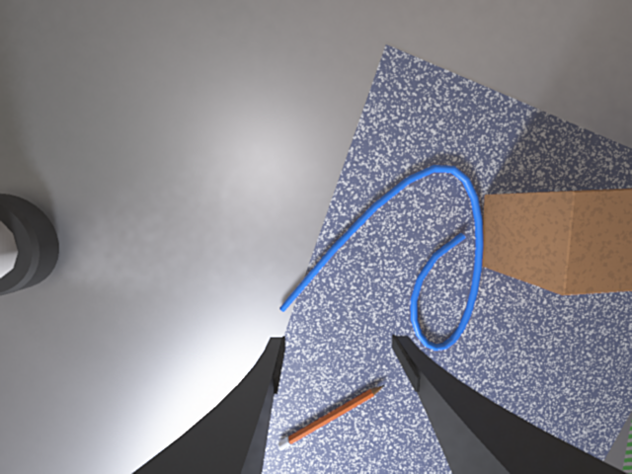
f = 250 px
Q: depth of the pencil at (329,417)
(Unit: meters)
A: Depth: 0.265 m.
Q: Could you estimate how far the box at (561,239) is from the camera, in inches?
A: Its depth is about 6.9 in.
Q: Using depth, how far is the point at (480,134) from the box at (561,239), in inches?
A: Roughly 4.7 in in a straight line.
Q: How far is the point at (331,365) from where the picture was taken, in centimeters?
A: I'd estimate 26.4 cm.
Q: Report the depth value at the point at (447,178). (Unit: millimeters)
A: About 242 mm.
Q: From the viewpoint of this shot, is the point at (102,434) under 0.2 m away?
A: no
